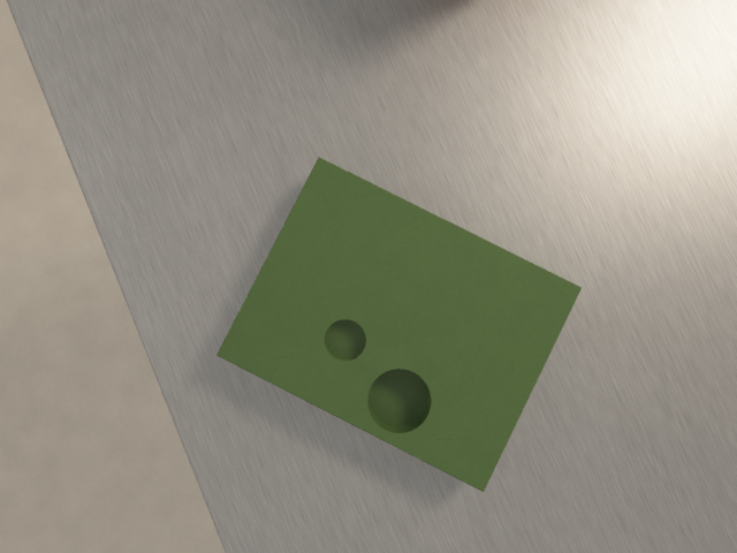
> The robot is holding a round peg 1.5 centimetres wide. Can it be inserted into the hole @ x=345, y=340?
yes
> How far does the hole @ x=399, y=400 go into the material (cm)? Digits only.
1.5
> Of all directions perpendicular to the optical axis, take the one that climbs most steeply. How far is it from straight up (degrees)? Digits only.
87
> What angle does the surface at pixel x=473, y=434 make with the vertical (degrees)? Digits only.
90
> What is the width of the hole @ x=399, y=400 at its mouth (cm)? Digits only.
3.5
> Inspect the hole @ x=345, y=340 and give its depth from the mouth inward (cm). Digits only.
0.8
